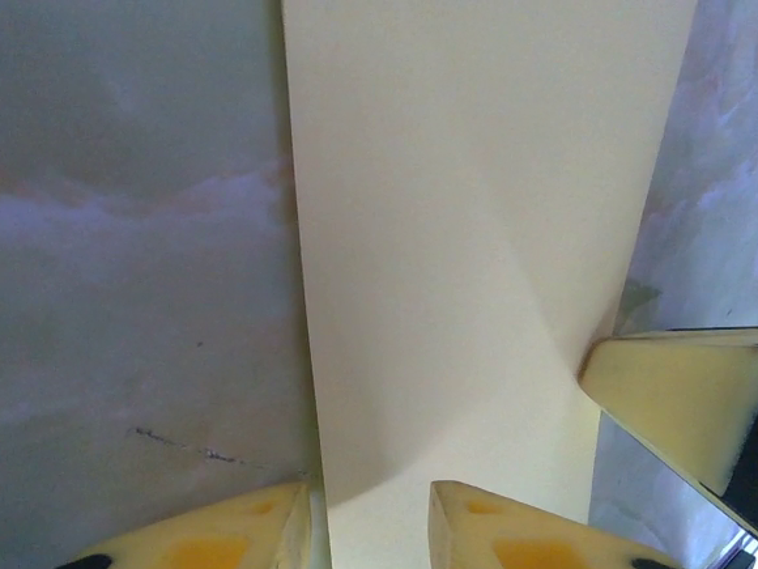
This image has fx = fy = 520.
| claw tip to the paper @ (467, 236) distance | 49 mm |
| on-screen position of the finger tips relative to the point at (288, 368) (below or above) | below |
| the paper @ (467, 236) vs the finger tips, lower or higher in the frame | higher |
